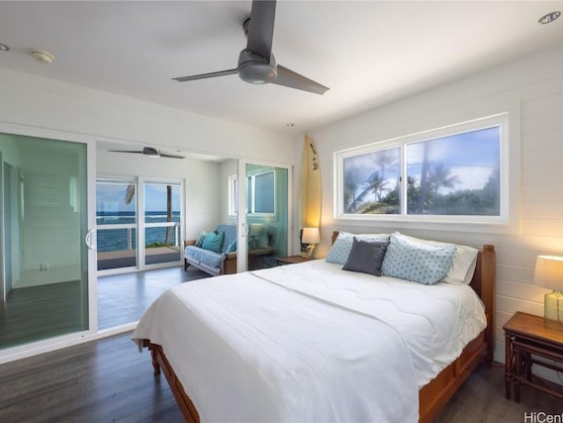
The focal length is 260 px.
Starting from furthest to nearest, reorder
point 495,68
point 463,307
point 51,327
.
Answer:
point 51,327, point 495,68, point 463,307

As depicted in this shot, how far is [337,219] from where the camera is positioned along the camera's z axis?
3.85m

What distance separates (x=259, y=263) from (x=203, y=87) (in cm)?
276

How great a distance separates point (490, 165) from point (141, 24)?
3.19 metres

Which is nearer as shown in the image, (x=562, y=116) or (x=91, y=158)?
(x=562, y=116)

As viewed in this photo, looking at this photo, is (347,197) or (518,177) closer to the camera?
(518,177)

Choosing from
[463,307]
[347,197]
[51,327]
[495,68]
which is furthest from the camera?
[347,197]

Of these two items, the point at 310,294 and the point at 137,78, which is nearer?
the point at 310,294

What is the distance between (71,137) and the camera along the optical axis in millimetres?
2810

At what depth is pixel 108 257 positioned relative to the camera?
20.3 feet

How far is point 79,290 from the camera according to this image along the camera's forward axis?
116 inches

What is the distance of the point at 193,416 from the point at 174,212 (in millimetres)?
5719

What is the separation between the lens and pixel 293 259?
13.4 feet

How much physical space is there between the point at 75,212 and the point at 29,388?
5.25ft

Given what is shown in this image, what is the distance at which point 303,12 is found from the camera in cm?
173

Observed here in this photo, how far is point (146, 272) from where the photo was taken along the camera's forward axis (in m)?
5.70

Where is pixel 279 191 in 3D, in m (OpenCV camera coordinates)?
(-0.03, -0.34, 4.58)

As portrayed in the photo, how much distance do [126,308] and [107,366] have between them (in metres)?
1.42

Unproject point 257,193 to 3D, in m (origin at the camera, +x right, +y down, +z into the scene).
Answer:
(-0.39, -0.30, 4.46)

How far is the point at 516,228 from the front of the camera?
7.25ft

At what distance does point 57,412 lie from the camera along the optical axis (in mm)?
1824

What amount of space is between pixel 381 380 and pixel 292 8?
2.17 m

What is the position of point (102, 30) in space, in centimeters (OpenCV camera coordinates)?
(-130, -132, 195)
